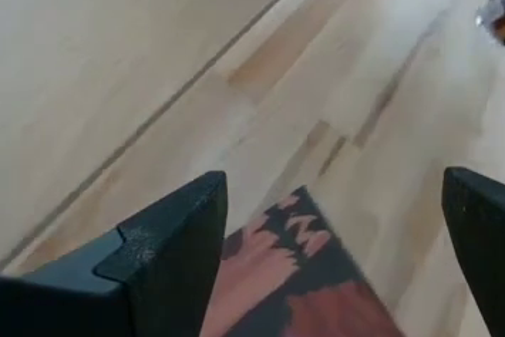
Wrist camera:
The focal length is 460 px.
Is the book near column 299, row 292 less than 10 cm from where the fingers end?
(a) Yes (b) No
(b)

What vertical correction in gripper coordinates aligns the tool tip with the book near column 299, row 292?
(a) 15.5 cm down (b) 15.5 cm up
(a)

